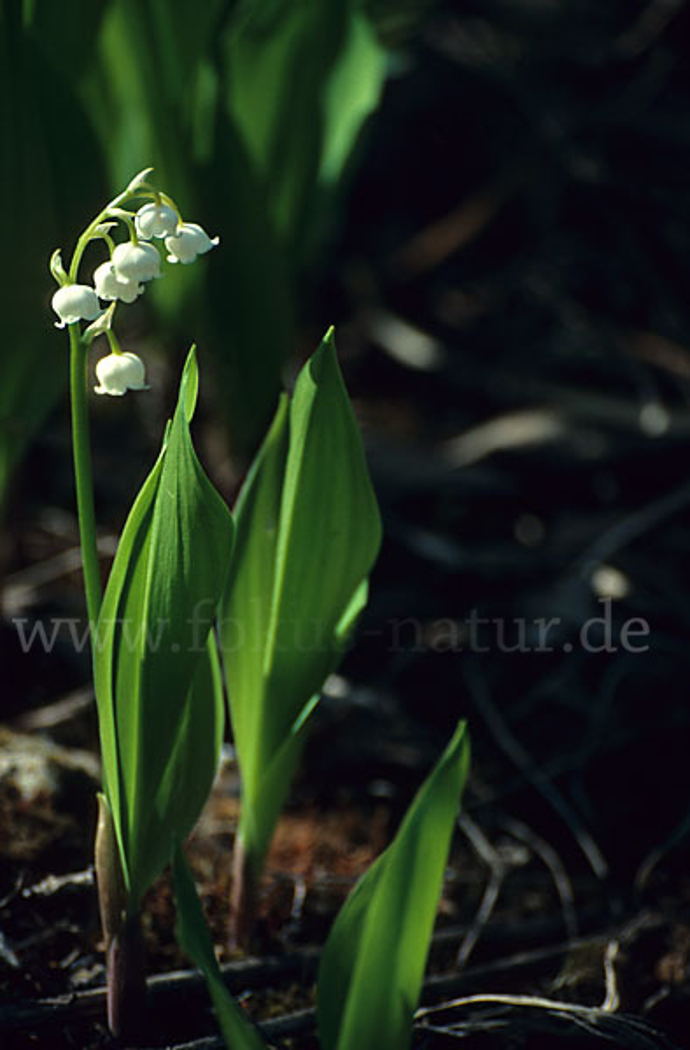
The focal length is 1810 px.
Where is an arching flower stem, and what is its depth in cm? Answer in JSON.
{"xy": [83, 478], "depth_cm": 39.0}
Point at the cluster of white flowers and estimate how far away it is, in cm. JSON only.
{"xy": [130, 284], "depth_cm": 37.6}
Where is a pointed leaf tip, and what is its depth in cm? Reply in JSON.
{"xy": [190, 385], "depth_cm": 40.0}
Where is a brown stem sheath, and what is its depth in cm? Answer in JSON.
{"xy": [242, 898], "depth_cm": 47.4}
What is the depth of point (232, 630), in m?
0.45
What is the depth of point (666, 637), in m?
0.63
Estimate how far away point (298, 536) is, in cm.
42.9
